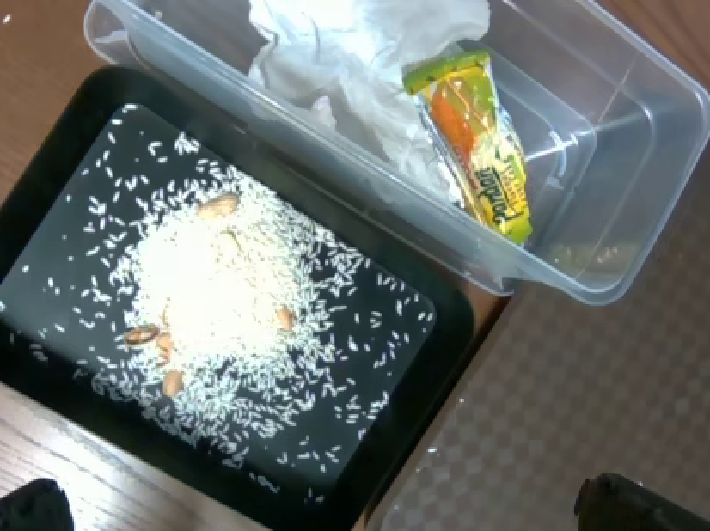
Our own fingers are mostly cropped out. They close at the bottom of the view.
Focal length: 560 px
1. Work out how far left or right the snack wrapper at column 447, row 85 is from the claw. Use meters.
Right: 0.075 meters.
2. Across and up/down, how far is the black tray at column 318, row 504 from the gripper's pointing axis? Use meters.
Left: 0.001 meters / down: 0.212 meters.
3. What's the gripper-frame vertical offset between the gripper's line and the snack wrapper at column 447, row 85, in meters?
Up: 0.047 meters.
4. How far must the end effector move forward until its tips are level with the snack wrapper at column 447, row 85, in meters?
About 0.283 meters.
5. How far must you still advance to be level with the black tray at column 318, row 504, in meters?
About 0.211 meters.
